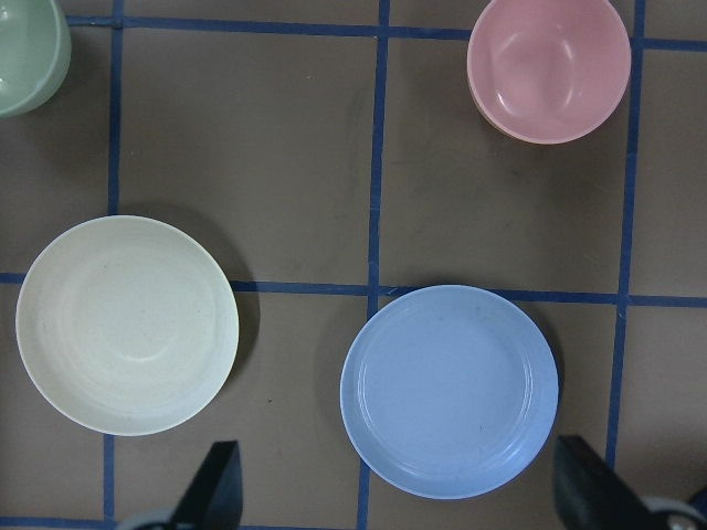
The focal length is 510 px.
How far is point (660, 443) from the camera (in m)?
0.501
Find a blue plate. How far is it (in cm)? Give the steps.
Position in the image: (450, 374)
Endpoints: (340, 391), (557, 391)
Span in pixels = 557 - 340 = 217 px
True span ≈ 20.3 cm
Depth = focal length · true span / span in pixels = 510 · 20.3 / 217 = 47.7 cm
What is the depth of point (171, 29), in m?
0.476
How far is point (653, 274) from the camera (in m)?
0.493
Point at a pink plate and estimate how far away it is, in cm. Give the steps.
Position in the image: (548, 61)
Endpoints: (467, 71), (629, 71)
Span in pixels = 629 - 467 = 162 px
True span ≈ 13.8 cm
Depth = focal length · true span / span in pixels = 510 · 13.8 / 162 = 43.4 cm
